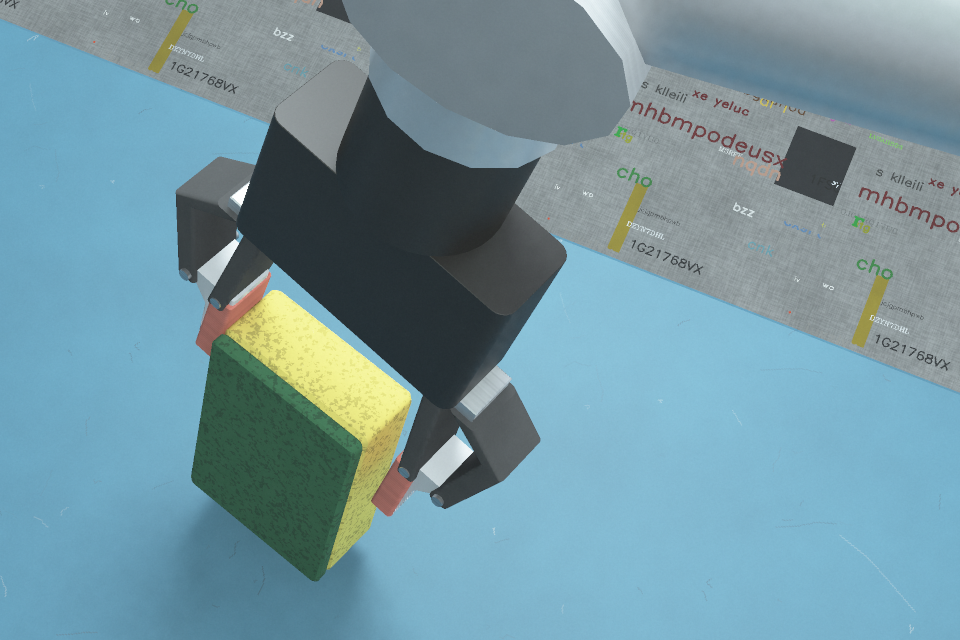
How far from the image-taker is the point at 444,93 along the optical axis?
1.555ft

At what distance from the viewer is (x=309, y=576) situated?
73.1cm

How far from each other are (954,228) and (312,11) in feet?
2.191

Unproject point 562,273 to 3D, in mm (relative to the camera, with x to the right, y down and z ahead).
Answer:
(36, -20, 815)

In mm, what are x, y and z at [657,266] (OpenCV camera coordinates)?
(168, -51, 1784)

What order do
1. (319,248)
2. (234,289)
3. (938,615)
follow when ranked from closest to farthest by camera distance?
1. (319,248)
2. (234,289)
3. (938,615)

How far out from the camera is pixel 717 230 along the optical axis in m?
1.801

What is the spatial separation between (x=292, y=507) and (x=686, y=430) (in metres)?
0.178

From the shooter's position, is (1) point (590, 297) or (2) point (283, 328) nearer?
(2) point (283, 328)

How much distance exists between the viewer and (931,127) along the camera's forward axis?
1.264 ft

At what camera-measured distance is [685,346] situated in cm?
80.2

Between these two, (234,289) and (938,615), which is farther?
(938,615)

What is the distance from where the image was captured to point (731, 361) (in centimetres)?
79.9

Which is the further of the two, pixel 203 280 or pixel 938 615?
pixel 938 615

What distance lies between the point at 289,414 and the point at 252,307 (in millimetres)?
43

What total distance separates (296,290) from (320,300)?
20.8 cm

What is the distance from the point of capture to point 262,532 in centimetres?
73.4

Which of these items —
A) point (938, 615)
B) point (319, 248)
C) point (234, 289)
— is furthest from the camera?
point (938, 615)

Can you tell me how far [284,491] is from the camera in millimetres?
701

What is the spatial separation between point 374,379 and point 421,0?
0.248 m

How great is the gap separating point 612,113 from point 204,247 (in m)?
0.244

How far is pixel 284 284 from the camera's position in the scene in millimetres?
810

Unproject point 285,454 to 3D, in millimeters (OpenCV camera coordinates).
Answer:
(-70, 49, 682)
